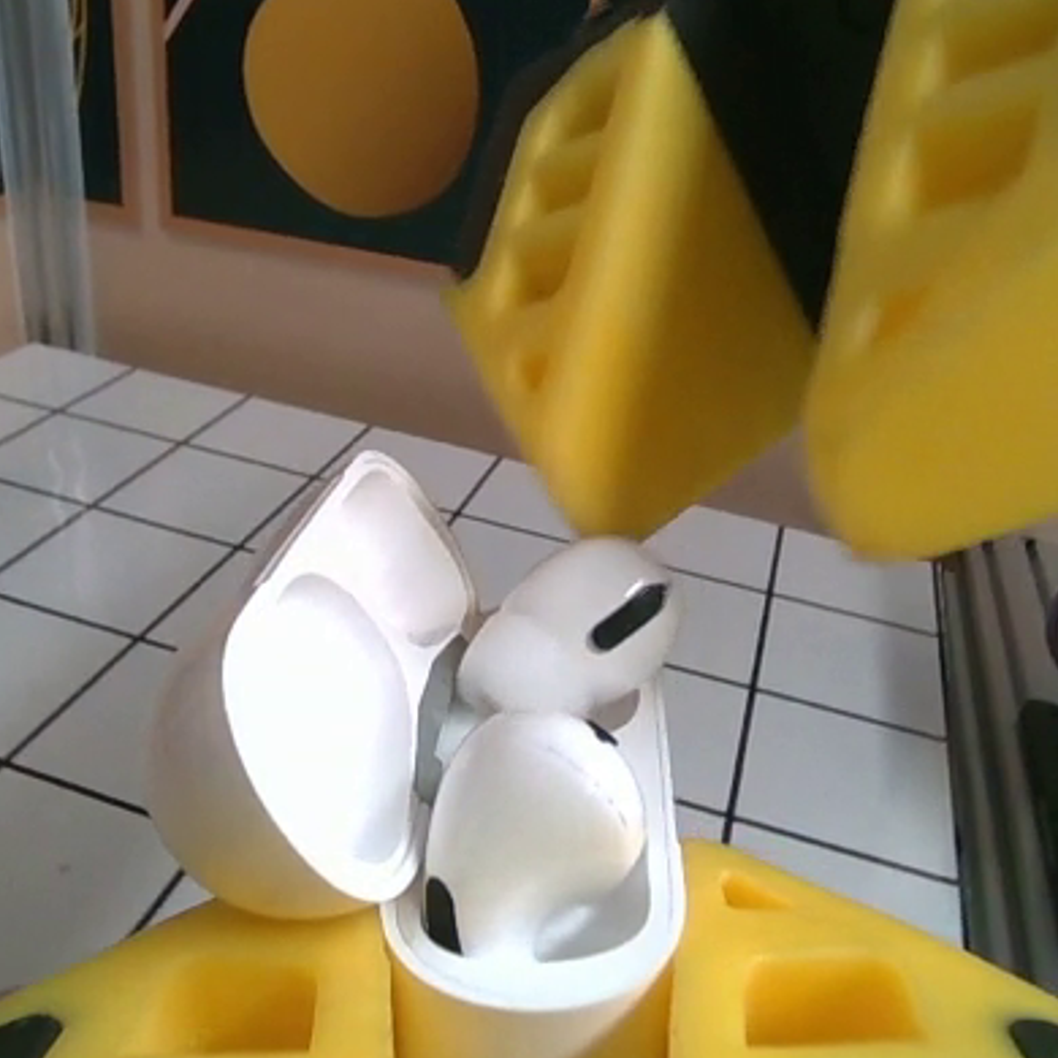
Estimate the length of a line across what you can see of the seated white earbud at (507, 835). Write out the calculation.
Actual span ≈ 1.5 cm
Endpoints: (427, 835), (644, 835)
Span in the image = 644 - 427 = 217 px
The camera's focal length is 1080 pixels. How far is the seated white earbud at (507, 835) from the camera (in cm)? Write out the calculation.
Depth = focal length × actual span / span in the image = 1080 × 1.5 / 217 = 7.5 cm
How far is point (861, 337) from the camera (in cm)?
8.5
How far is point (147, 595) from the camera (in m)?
0.57
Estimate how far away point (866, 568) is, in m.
0.68
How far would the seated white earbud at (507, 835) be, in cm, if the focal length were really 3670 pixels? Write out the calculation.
Depth = focal length × actual span / span in the image = 3670 × 1.5 / 217 = 25.4 cm
